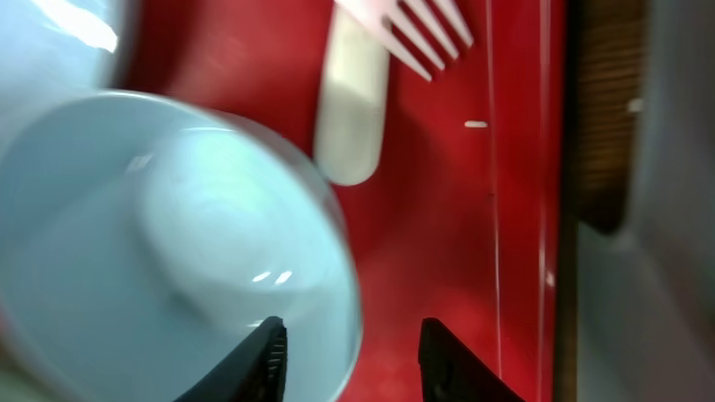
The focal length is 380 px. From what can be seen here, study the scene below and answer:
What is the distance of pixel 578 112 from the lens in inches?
4.70

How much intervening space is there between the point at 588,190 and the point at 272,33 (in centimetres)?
11.8

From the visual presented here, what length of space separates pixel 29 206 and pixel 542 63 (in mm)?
164

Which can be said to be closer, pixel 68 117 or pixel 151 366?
pixel 68 117

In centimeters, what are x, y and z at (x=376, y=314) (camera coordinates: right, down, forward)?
(0.8, 4.8, 15.8)

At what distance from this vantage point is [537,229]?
134 mm

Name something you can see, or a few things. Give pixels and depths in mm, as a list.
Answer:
- light blue bowl (160, 245): 155 mm
- white fork (405, 27): 112 mm

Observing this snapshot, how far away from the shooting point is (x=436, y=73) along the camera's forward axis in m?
0.121

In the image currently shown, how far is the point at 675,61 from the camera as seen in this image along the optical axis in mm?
111

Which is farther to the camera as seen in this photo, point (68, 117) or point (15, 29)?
point (15, 29)

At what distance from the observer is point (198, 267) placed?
6.34 inches

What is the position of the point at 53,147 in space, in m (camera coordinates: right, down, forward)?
(-0.088, -0.016, 0.107)

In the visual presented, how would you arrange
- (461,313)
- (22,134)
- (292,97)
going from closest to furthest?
(22,134)
(292,97)
(461,313)

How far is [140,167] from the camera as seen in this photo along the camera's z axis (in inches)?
5.36

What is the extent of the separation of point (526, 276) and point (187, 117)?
0.133 metres

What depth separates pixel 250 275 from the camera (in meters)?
0.157

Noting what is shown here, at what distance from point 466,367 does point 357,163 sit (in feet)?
0.258

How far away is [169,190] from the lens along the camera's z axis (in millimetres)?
144
